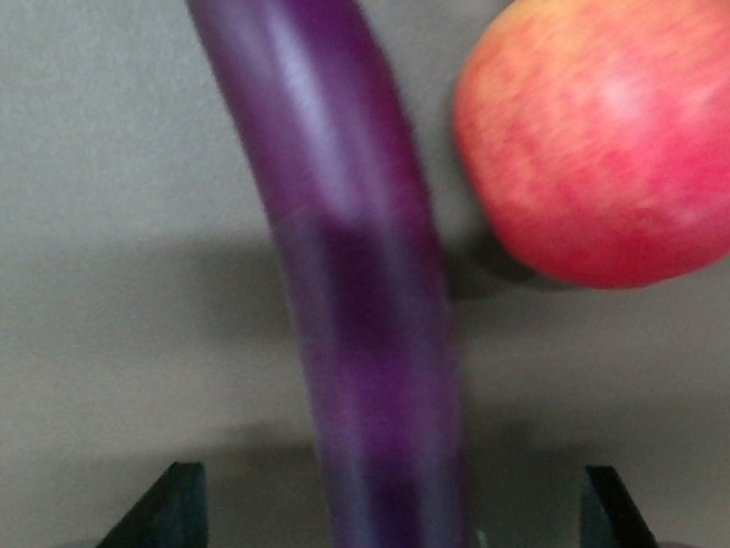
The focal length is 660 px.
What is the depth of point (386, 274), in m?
0.155
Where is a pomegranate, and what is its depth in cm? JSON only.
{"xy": [627, 114], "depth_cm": 13.4}
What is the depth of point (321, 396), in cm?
16.1
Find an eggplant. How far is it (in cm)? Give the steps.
Pixel: (348, 242)
Opposite edges: (281, 261), (433, 222)
Size in pixels = √((433 − 281)² + (261 − 222)²) = 157 px
Actual size ≈ 3.9 cm
Distance from the camera = focal length × actual size ÷ size in pixels = 660 × 3.9 ÷ 157 = 16.4 cm
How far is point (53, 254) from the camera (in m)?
0.173
